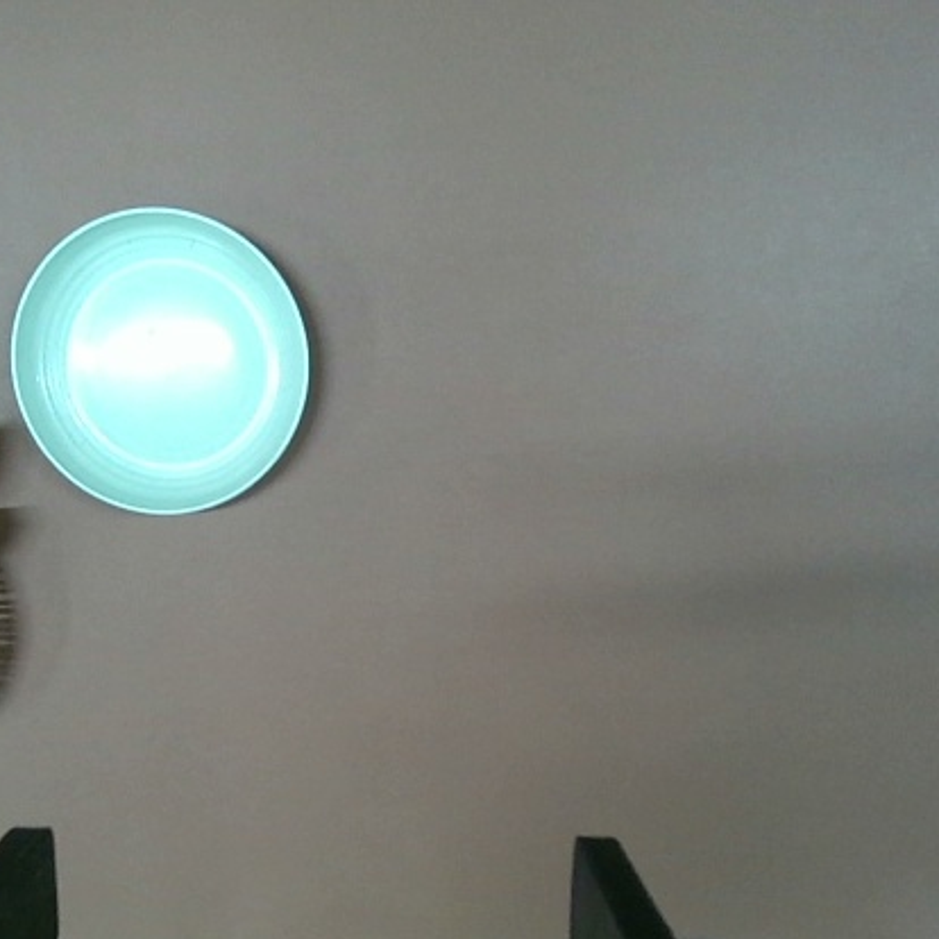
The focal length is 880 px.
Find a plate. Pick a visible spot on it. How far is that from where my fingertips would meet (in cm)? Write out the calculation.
Where the fingertips would meet: pixel (314, 886), depth ≈ 16.4 cm
Plate: pixel (159, 341), depth ≈ 59.1 cm
Forward = object depth - fingertip depth = 59.1 - 16.4 = 42.7 cm
Right of the fingertips ≈ -13.1 cm
Down from the fingertips ≈ -20.6 cm
Distance = √(forward² + right² + down²) = √(42.7² + (-13.1)² + (-20.6)²) = 49.2 cm
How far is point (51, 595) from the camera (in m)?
0.637
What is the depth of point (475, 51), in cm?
55.6
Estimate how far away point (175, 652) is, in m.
0.642
